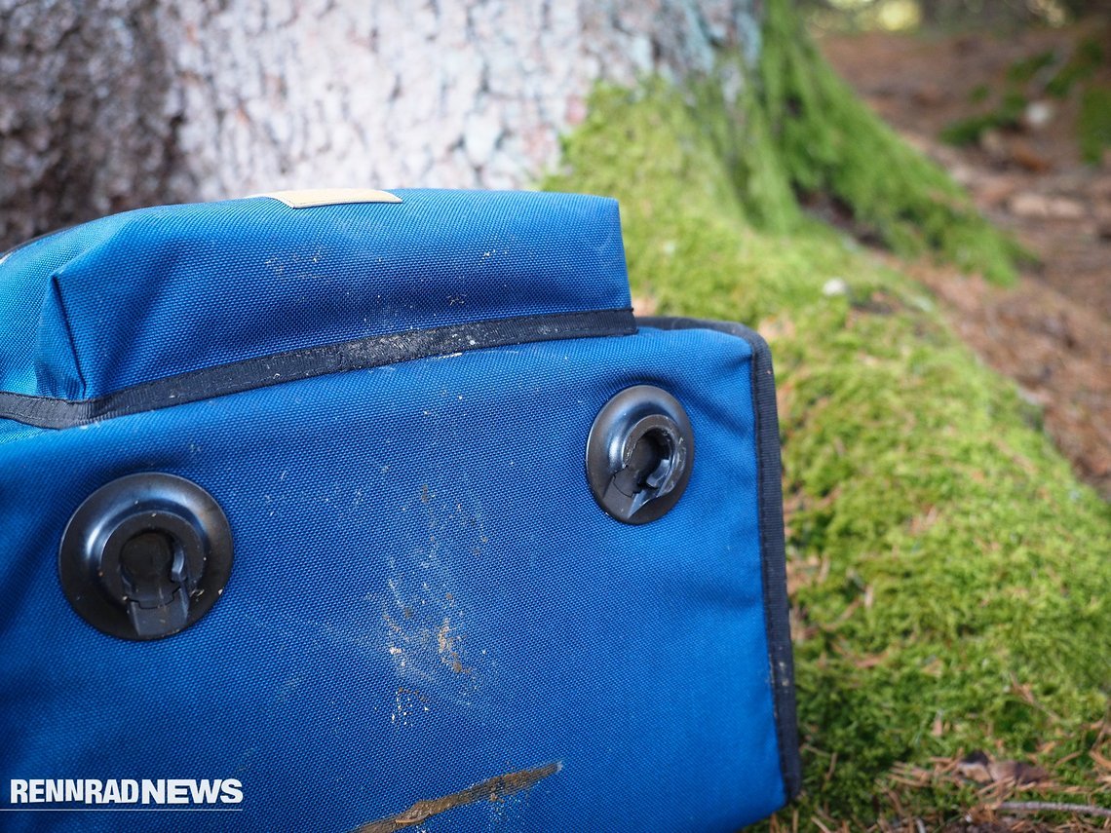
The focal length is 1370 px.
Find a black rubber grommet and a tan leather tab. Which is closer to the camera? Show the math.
Black rubber grommet: pixel (144, 556), depth ≈ 29.5 cm
Tan leather tab: pixel (330, 197), depth ≈ 33.6 cm
Comparison: 29.5 < 33.6
Closer: black rubber grommet
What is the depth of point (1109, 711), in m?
0.387
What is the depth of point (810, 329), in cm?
49.3
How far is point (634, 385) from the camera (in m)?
0.349
